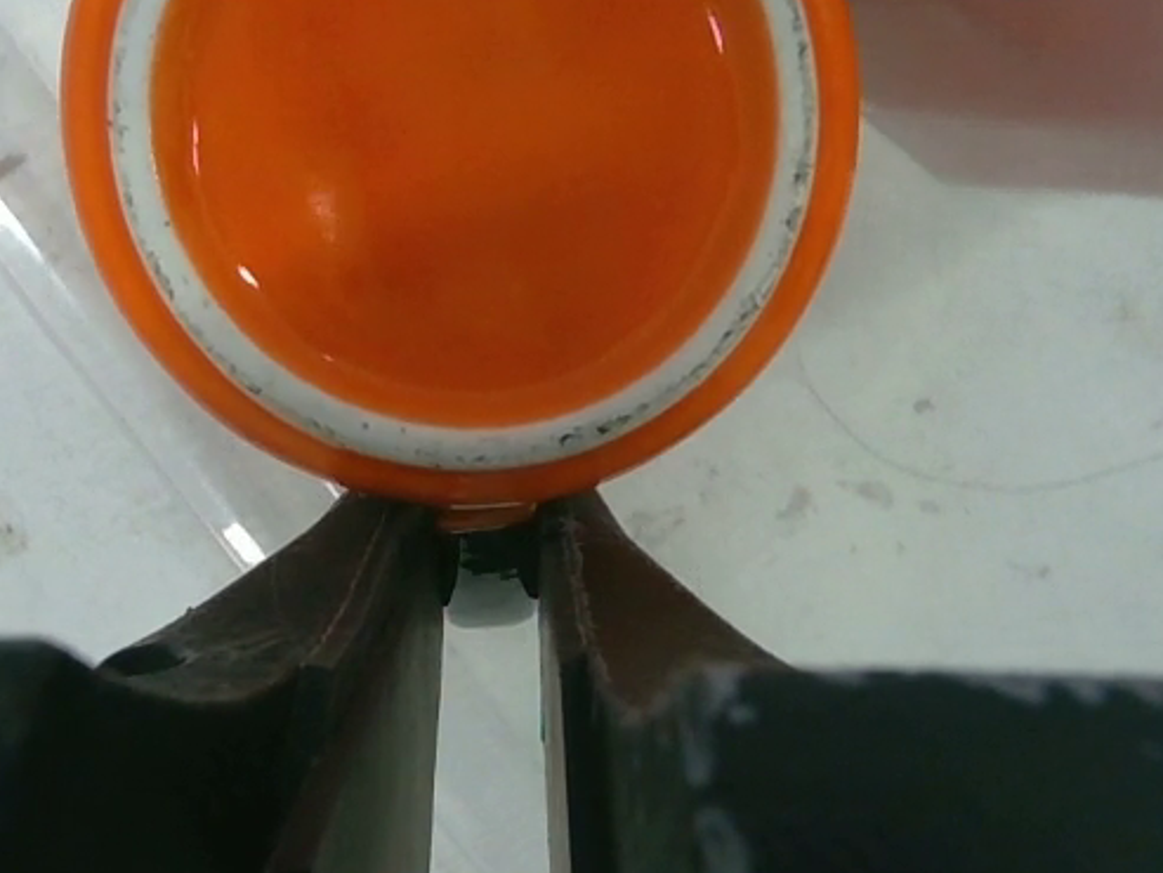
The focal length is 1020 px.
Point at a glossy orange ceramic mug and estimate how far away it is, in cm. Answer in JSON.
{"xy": [463, 93], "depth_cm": 10.1}
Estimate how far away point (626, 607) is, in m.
0.087
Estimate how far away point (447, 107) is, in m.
0.101
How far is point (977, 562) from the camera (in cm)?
22.0
